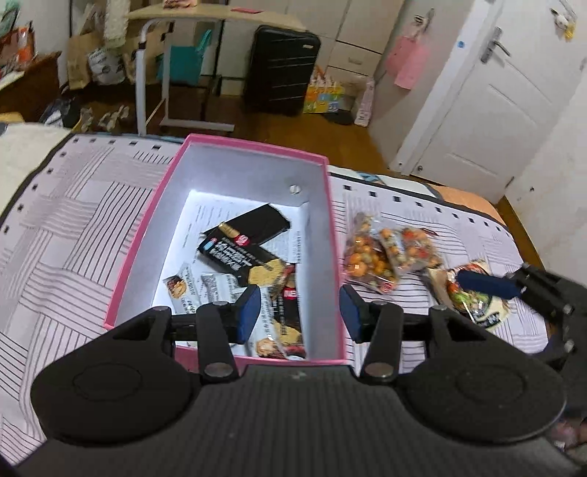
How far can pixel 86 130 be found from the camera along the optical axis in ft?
3.262

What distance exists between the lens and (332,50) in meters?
1.441

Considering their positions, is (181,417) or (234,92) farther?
(234,92)

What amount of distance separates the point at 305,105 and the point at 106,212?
1501mm

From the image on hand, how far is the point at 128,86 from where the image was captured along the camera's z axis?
1.187m

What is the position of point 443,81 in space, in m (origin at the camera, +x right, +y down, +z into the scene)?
(0.703, -0.701, 1.037)

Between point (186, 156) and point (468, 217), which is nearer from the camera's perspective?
point (186, 156)

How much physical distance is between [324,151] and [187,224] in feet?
3.811

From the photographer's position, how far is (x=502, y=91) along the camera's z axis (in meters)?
1.012

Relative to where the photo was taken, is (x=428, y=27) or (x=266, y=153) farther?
(x=428, y=27)

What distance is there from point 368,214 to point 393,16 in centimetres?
159.4

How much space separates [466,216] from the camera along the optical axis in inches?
22.44

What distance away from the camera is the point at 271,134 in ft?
4.571

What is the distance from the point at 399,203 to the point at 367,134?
4.339 ft

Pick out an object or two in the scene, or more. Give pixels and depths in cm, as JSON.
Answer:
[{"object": "side table", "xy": [206, 14], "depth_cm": 59.2}, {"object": "black suitcase", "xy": [280, 69], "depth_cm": 130.0}, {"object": "pink box", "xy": [150, 235], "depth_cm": 26.6}, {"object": "white door", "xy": [488, 91], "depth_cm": 103.3}]

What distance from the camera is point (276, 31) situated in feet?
3.679

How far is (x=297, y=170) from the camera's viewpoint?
1.296 feet

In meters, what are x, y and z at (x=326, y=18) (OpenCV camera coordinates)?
(0.178, -1.231, 1.261)
